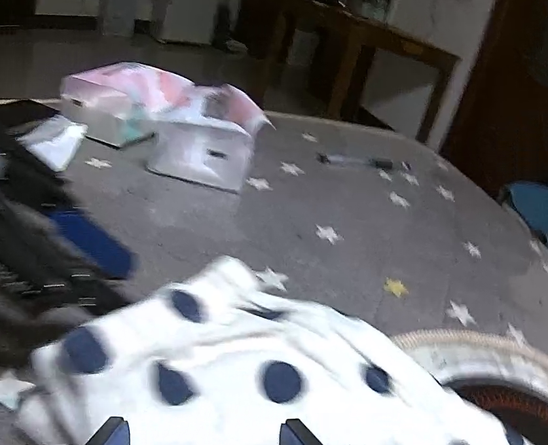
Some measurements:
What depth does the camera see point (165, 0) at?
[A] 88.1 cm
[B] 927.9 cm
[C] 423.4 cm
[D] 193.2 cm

C

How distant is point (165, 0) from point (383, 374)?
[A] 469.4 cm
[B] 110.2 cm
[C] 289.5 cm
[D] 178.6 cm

A

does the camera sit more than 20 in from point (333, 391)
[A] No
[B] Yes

A

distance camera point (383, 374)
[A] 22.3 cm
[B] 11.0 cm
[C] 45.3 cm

A

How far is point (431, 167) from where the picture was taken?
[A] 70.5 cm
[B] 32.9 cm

A

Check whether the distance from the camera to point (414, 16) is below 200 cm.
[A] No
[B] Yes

A

